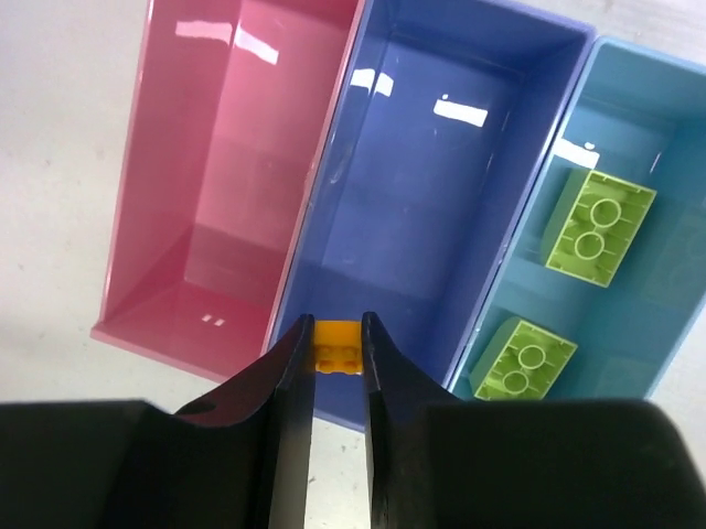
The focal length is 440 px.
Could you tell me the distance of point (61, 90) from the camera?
0.233 m

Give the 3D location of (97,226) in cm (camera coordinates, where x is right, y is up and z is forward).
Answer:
(-14.9, 2.4, 25.0)

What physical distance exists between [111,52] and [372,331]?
21.2 centimetres

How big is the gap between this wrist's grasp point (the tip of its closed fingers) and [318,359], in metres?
0.020

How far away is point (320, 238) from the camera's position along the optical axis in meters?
0.204

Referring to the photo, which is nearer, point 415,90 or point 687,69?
point 687,69

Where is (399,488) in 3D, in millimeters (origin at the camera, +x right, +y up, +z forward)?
(5, -27, 53)

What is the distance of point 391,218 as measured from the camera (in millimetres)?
228

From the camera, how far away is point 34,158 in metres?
0.244

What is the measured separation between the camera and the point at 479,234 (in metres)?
0.198

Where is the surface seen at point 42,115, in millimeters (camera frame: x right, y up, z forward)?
(-172, 84, 237)

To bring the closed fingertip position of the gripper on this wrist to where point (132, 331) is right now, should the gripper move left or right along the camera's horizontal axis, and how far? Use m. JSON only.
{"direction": "left", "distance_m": 0.092}

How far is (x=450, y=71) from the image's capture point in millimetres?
207

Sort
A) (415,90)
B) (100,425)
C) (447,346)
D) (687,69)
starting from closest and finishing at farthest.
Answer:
1. (100,425)
2. (687,69)
3. (447,346)
4. (415,90)

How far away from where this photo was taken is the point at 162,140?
0.184 metres

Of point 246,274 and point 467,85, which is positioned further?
point 246,274

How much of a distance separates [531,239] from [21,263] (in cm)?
29.5

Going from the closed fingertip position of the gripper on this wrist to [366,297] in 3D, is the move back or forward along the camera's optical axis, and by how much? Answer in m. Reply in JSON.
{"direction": "forward", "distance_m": 0.091}

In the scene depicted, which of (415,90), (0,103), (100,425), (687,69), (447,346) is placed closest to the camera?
(100,425)

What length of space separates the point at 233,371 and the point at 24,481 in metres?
0.158

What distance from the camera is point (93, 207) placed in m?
0.247

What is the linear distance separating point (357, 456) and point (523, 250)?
0.522 feet

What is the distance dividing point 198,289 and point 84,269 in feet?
0.242

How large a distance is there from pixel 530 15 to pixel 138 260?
0.597ft

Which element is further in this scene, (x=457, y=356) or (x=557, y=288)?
(x=557, y=288)

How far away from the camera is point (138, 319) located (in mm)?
199

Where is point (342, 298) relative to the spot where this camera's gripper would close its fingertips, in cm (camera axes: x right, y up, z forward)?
(-0.2, 0.2, 9.3)
